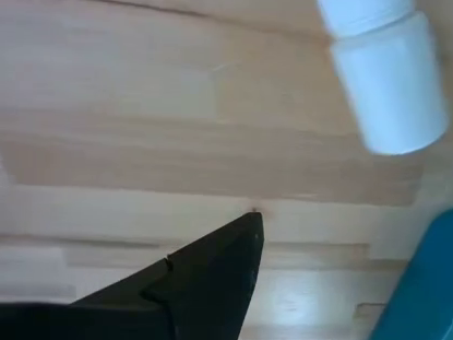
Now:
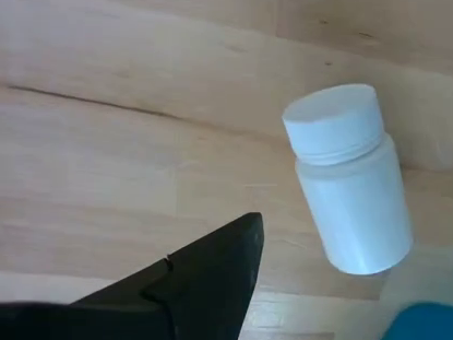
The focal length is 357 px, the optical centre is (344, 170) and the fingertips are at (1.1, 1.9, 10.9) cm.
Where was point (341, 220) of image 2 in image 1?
[374, 93]
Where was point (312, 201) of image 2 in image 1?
[346, 75]
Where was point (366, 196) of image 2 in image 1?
[398, 65]
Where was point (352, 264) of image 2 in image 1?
[386, 141]
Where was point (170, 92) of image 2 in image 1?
out of view
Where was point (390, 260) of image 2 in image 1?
[424, 139]
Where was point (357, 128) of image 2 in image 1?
out of view
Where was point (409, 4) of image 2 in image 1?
out of view
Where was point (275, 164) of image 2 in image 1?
[309, 61]
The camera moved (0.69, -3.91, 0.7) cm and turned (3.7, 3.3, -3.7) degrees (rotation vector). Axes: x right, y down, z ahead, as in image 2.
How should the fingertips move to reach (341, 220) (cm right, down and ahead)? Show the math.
In image 1: (374, 93)
Lens distortion: small
Without the rotation = (374, 93) rotated by (-3.7, -3.3, 3.7) degrees = (357, 118)
Disparity in y = 118 - 220 = -102 px
Pixels from centre = 118 - 170 = -52 px
Depth = (focal length * move down - pixels from centre * move ahead) / disparity = (357 * (-3.91) - (-52) * 0.7) / (-102) = (-1395.87 - (-36.4)) / (-102) = -1359.47 / (-102) = 13.3 cm
Right of the camera = (x - centre x) * depth / focal length = (341 - 344) * 13.3 / 357 = -0.1 cm
Down from the camera = (y - centre y) * depth / focal length = (220 - 170) * 13.3 / 357 = 1.9 cm
From the fingertips = (right, down, depth) - fingertips = (-0.1, 1.9, 13.3) - (1.1, 1.9, 10.9) = (-1.2, 0.0, 2.4) cm
Would the fingertips close on that exact spot? no
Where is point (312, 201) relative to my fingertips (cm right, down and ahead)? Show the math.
In image 1: (346, 75)
Lens distortion: small
Without the rotation = (346, 75) rotated by (-3.7, -3.3, 3.7) degrees = (331, 99)
Disparity in y = 99 - 201 = -102 px
Pixels from centre = 99 - 170 = -71 px
Depth = (focal length * move down - pixels from centre * move ahead) / disparity = (357 * (-3.91) - (-71) * 0.7) / (-102) = (-1395.87 - (-49.7)) / (-102) = -1346.17 / (-102) = 13.2 cm
Right of the camera = (x - centre x) * depth / focal length = (312 - 344) * 13.2 / 357 = -1.2 cm
Down from the camera = (y - centre y) * depth / focal length = (201 - 170) * 13.2 / 357 = 1.1 cm
From the fingertips = (right, down, depth) - fingertips = (-1.2, 1.1, 13.2) - (1.1, 1.9, 10.9) = (-2.3, -0.8, 2.3) cm
Would the fingertips close on that exact spot? no
